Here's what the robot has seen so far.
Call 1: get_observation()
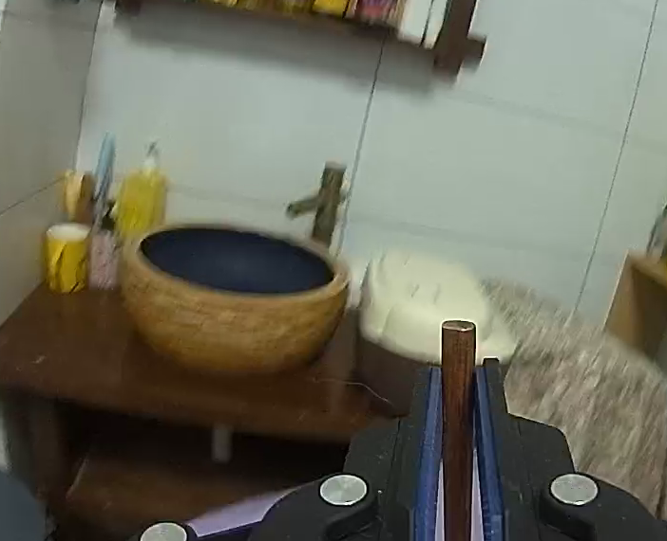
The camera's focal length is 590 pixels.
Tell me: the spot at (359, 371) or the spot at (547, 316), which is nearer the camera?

the spot at (359, 371)

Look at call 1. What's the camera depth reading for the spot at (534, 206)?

about 123.3cm

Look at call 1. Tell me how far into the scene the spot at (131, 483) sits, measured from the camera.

about 96.0cm

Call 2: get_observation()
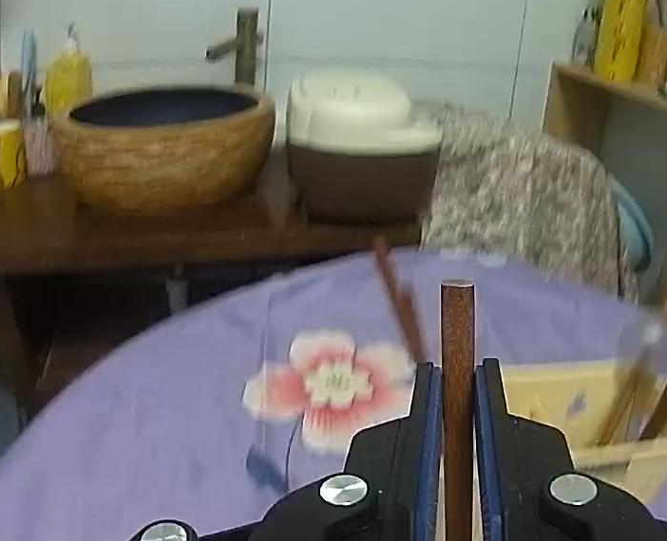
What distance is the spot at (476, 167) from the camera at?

about 92.2cm

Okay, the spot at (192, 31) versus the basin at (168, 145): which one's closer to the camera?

the basin at (168, 145)

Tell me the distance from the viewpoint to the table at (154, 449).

about 44.9cm

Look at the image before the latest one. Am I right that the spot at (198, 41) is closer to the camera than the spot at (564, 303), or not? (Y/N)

Y

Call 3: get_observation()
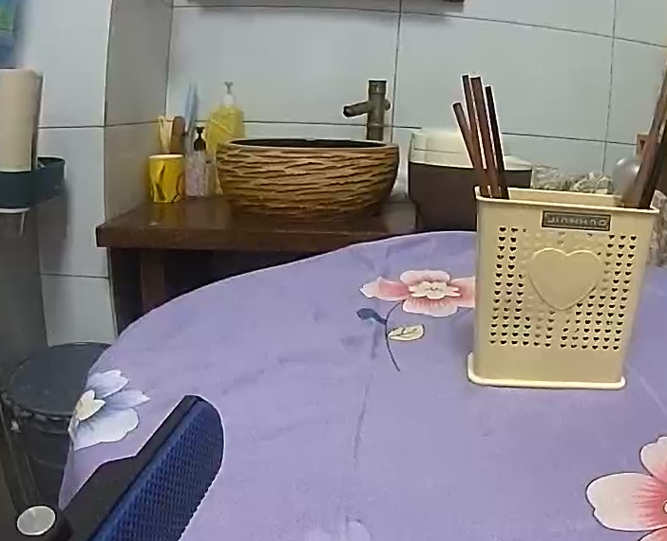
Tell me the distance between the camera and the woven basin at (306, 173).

about 104.2cm

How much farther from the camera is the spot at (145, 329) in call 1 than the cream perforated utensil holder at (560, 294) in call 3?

43.1cm

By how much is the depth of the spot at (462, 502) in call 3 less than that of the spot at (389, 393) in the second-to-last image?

20.7cm

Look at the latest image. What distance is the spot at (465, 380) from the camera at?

about 46.5cm

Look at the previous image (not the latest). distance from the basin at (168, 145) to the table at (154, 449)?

about 46.5cm

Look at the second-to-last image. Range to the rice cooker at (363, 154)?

about 77.9cm

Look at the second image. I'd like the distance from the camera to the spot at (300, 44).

about 116.4cm

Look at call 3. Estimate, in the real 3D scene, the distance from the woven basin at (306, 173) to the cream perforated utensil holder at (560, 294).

about 68.7cm

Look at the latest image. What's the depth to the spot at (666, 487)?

about 30.3cm

